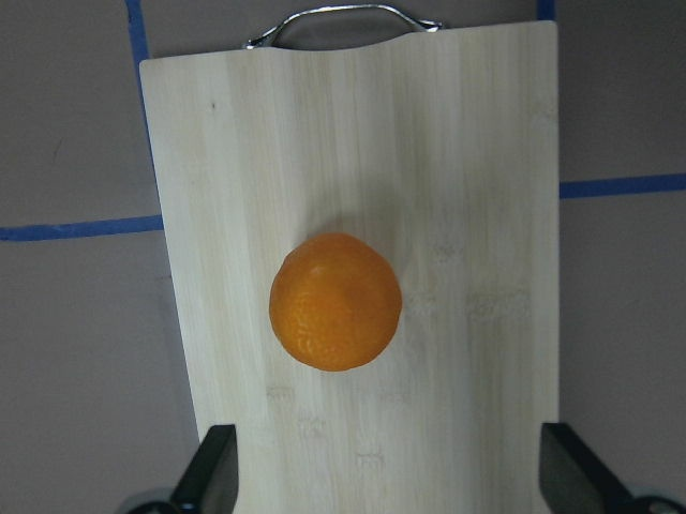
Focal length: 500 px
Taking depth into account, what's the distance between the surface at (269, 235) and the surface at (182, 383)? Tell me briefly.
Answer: Around 13cm.
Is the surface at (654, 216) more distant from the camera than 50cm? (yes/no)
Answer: no
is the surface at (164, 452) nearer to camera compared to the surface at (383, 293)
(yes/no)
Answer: no
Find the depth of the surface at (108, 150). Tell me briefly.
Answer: That's 32cm.
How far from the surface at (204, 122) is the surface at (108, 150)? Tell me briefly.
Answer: I get 7cm.
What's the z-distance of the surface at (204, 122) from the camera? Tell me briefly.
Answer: About 30cm.
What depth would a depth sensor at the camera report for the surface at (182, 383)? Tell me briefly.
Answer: 35cm from the camera.
